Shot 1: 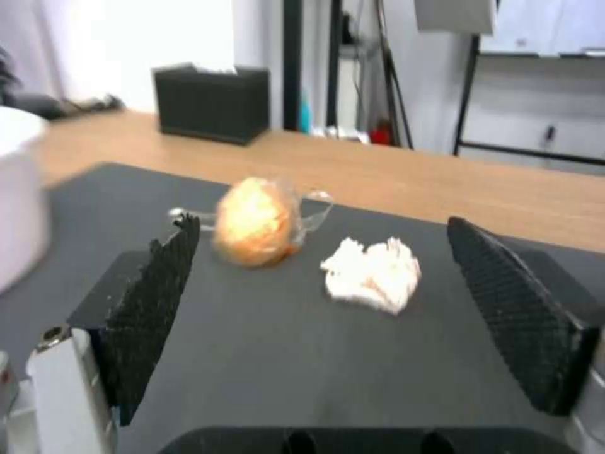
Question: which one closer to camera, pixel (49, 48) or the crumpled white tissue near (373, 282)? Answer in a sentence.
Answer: The crumpled white tissue near (373, 282) is nearer the lens.

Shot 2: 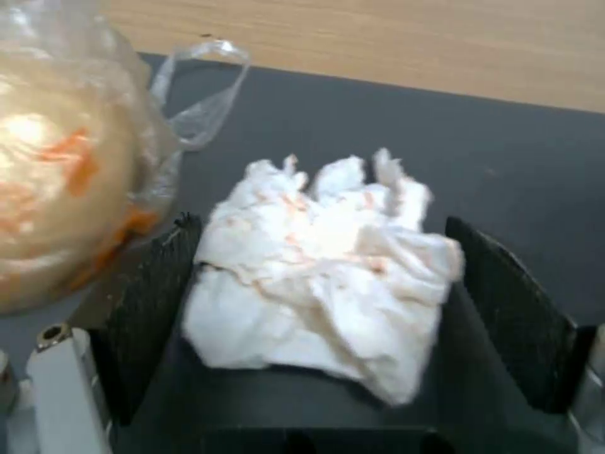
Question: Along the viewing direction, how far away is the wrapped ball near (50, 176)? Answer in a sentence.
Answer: I'd estimate 4 inches.

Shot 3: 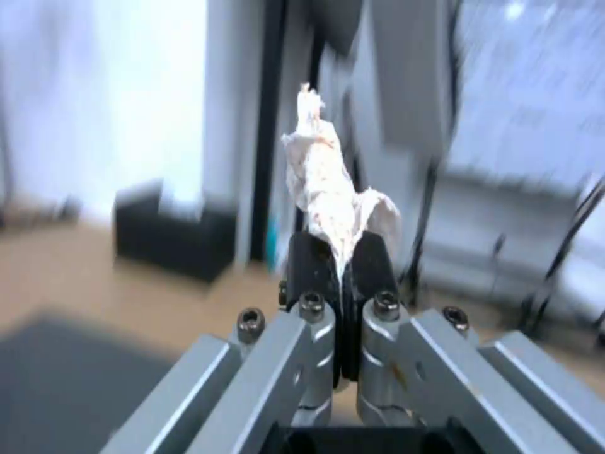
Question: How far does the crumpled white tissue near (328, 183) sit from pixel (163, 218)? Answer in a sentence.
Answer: It comes to 19 inches.

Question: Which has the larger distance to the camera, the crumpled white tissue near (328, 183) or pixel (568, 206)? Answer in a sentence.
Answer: Pixel (568, 206) is the farther one.

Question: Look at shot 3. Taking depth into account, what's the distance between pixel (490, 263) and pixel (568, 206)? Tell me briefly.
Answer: About 26 inches, straight-line.

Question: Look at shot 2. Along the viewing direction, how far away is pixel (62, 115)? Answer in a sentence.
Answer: That's 4 inches.

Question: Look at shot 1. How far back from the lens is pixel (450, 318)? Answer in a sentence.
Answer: The depth is 10 inches.

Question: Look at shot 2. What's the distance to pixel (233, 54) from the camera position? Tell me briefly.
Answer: Close to 8 inches.

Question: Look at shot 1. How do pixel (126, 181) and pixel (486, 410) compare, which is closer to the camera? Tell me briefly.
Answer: Pixel (486, 410).

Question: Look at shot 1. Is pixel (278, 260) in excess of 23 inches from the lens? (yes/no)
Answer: no

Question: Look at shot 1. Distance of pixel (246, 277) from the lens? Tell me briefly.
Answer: Maybe 12 inches.

